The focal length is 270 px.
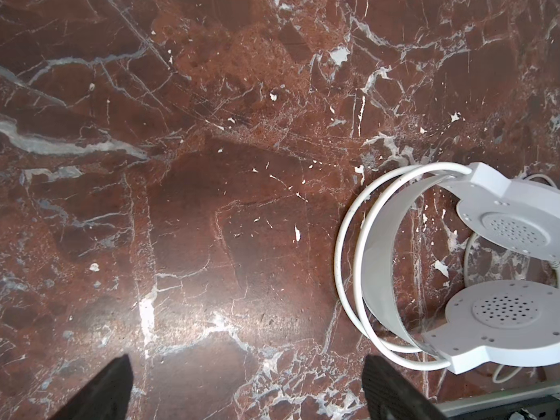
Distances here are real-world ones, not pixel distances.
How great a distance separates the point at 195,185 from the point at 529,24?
44.5cm

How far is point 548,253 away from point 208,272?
32.8 centimetres

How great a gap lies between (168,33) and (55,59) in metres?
0.08

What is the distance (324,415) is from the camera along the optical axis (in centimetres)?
27.1

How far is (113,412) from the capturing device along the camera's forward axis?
72mm

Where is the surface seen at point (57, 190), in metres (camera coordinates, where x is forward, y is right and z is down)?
(0.170, -0.154, -0.013)

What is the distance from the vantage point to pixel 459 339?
0.28m

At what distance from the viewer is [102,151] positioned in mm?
181

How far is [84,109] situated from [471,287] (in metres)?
0.42

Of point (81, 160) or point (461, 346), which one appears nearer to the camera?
point (81, 160)

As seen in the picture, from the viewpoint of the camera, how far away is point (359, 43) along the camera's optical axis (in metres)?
0.27

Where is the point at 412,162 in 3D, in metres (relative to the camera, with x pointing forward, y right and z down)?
(0.307, 0.136, -0.046)

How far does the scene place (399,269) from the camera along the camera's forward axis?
0.30 meters

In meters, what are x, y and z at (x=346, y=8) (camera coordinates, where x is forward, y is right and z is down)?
(0.264, 0.058, -0.173)

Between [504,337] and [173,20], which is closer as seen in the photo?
[173,20]

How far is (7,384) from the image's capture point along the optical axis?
159mm

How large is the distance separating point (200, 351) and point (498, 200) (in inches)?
11.56

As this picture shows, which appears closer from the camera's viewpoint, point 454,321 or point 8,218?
point 8,218

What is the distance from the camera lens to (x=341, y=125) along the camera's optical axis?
0.877ft

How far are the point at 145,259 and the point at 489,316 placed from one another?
32.9 centimetres

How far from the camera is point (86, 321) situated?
0.18 meters

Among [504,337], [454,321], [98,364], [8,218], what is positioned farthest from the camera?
[454,321]

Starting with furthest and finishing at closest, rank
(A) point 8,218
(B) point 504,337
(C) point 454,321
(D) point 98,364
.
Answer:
1. (C) point 454,321
2. (B) point 504,337
3. (D) point 98,364
4. (A) point 8,218
